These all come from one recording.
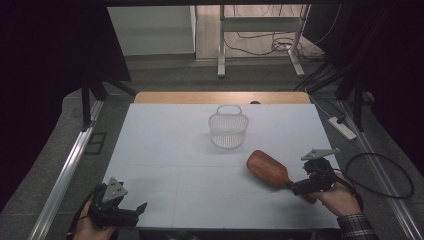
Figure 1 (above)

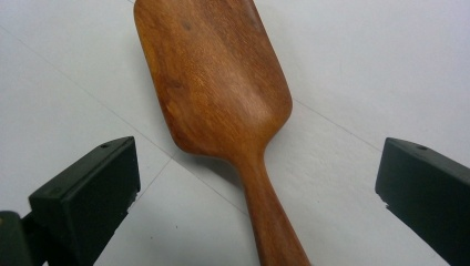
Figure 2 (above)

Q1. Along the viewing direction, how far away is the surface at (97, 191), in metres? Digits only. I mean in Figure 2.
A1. 0.066

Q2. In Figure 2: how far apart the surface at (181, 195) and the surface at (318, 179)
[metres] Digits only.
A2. 0.099

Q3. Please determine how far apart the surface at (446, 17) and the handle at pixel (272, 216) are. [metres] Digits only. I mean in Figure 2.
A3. 0.227

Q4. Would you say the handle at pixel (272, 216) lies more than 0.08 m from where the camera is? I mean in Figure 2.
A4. Yes.

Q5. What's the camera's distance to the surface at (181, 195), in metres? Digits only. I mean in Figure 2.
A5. 0.174

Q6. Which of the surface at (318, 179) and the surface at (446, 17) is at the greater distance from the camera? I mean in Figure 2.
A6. surface at (446, 17)

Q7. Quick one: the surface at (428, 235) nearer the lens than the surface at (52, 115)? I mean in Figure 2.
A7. Yes.

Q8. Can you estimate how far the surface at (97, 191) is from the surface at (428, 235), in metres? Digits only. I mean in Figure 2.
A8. 0.095

